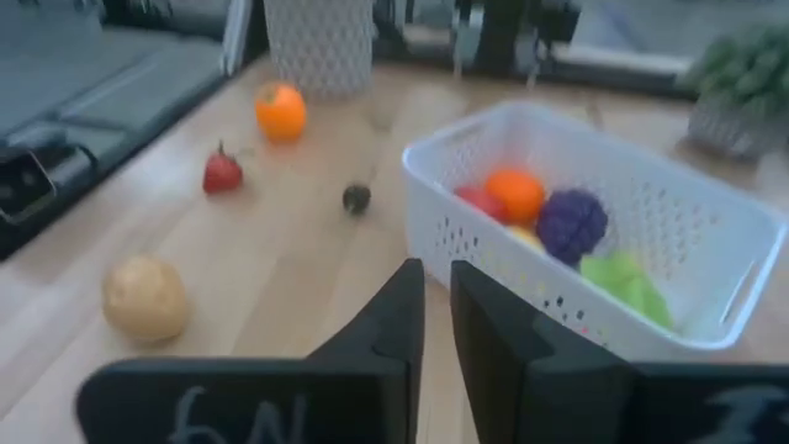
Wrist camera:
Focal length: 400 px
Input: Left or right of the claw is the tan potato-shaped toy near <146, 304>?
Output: left
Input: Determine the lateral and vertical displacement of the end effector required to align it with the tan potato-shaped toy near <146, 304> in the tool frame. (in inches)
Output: Shift 6.0 inches to the left and 2.7 inches down.
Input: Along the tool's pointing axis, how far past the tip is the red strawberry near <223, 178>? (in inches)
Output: Something like 9.4 inches.
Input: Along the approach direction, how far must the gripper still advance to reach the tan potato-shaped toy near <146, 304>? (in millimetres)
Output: About 98 millimetres.
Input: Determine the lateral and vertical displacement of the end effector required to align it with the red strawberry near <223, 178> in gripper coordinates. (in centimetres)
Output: To line the gripper up with the red strawberry near <223, 178> in its own frame, it should move 15.8 centimetres to the left and 3.2 centimetres down.
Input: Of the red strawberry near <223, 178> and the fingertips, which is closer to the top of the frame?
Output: The red strawberry near <223, 178> is closer to the top edge than the fingertips.
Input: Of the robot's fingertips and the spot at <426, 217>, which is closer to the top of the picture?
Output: The spot at <426, 217> is nearer the top of the picture than the robot's fingertips.
